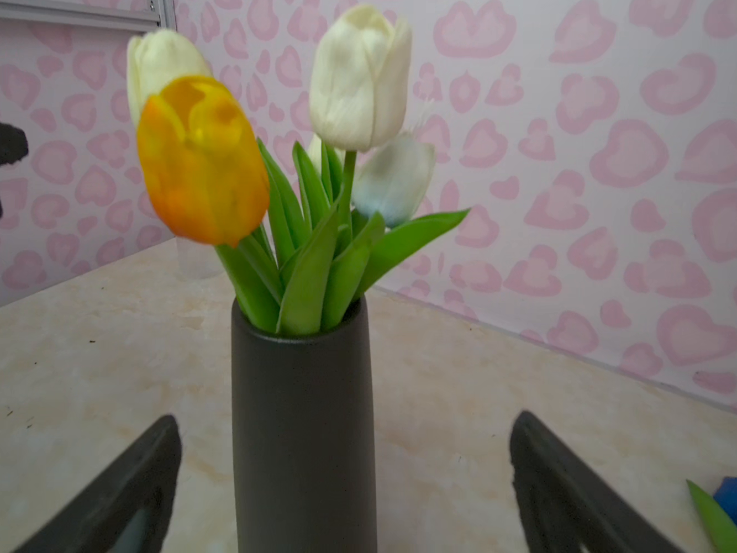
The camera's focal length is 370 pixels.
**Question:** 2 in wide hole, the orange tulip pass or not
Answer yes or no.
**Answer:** yes

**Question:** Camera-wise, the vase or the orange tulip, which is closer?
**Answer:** the orange tulip

